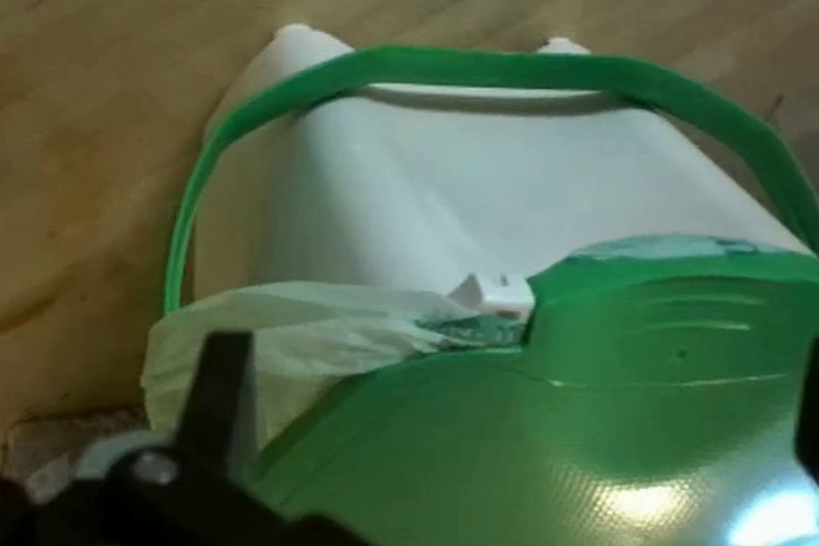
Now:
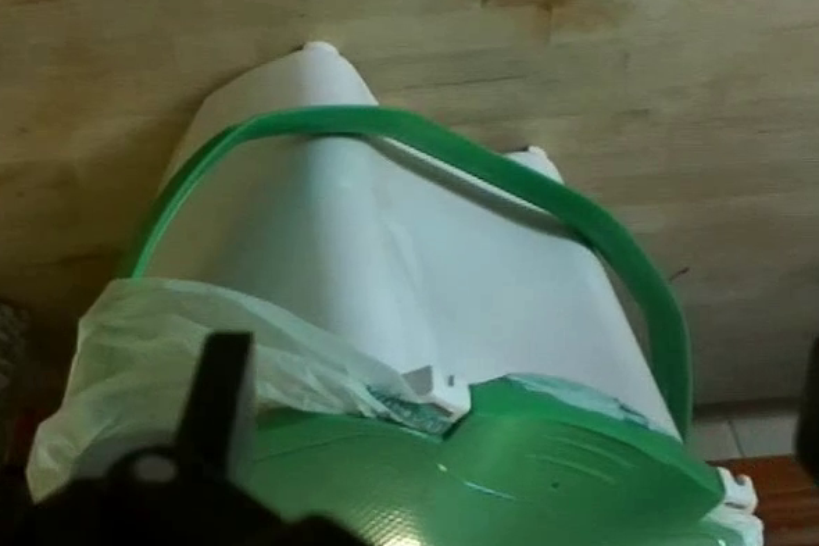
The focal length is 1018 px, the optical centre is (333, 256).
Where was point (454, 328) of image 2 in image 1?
[509, 237]
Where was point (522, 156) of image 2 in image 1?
[543, 50]
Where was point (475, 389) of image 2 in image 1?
[535, 280]
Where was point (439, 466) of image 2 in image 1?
[531, 378]
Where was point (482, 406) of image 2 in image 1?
[548, 294]
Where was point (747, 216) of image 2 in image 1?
[817, 12]
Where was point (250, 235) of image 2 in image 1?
[273, 232]
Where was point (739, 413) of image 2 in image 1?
out of view
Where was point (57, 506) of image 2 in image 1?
on the gripper
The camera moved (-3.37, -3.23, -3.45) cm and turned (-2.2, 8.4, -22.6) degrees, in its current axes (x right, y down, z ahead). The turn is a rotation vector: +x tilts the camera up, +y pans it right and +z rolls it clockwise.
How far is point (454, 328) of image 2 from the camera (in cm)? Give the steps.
Same point in image 1: (509, 237)
Lens distortion: small
Corrected for the turn = (509, 237) rotated by (2.2, -8.4, 22.6) degrees = (363, 239)
Disparity in x = 363 - 454 = -91 px
Pixels from centre = 363 - 333 = 30 px
Depth = (focal length * move right - pixels from centre * move ahead) / disparity = (1018 * (-3.37) - 30 * (-3.45)) / (-91) = (-3430.66 - (-103.5)) / (-91) = -3327.16 / (-91) = 36.6 cm
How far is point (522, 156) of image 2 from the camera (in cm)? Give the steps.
Same point in image 1: (543, 50)
Lens distortion: small
Corrected for the turn = (543, 50) rotated by (2.2, -8.4, 22.6) degrees = (465, 82)
Disparity in y = 82 - 156 = -74 px
Pixels from centre = 82 - 256 = -174 px
Depth = (focal length * move down - pixels from centre * move ahead) / disparity = (1018 * (-3.23) - (-174) * (-3.45)) / (-74) = (-3288.14 - 600.3) / (-74) = -3888.44 / (-74) = 52.5 cm
